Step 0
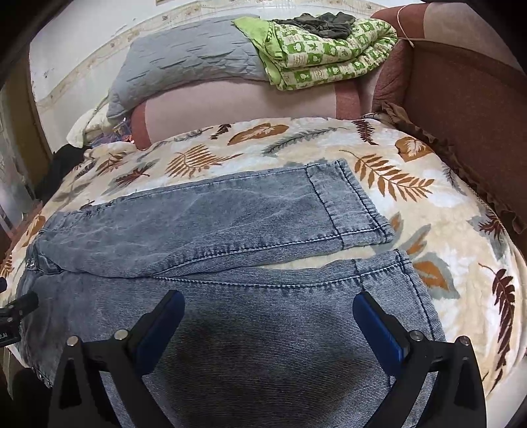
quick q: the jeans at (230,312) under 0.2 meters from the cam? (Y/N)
Y
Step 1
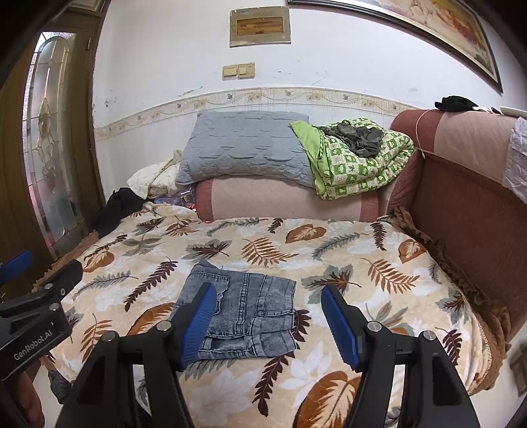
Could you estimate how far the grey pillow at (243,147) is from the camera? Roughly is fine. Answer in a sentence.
The depth is 0.76 meters.
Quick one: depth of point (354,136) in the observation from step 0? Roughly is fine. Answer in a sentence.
I'd estimate 0.41 meters.
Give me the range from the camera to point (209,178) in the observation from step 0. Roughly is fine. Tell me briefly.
Roughly 0.32 meters.
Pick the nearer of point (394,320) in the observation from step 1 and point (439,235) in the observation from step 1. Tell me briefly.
Going with point (394,320) in the observation from step 1.
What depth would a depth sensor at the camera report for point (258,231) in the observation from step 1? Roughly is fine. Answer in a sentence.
I'd say 0.73 meters.
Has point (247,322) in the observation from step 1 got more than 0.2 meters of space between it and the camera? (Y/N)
Y
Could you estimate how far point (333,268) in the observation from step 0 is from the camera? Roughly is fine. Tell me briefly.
0.17 meters or so.
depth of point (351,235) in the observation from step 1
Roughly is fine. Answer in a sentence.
I'd say 0.69 meters.
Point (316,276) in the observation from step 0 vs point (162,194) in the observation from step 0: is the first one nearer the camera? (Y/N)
Y
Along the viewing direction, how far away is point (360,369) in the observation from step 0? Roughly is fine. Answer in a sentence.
The depth is 0.11 meters.
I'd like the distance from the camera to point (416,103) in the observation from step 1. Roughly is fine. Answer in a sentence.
It's about 0.76 meters away.
